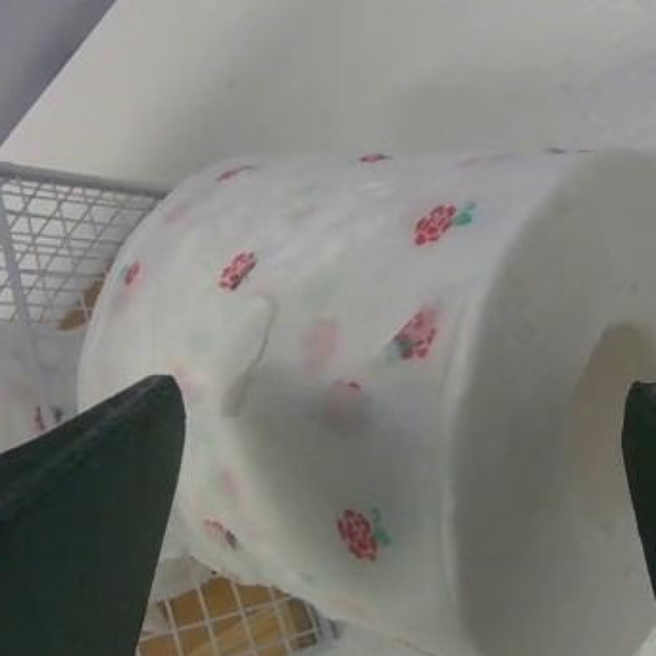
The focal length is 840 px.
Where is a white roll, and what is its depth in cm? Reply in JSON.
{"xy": [404, 314], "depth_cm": 12.8}
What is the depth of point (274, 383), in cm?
14.5
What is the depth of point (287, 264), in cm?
15.0
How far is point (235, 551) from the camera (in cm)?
16.5
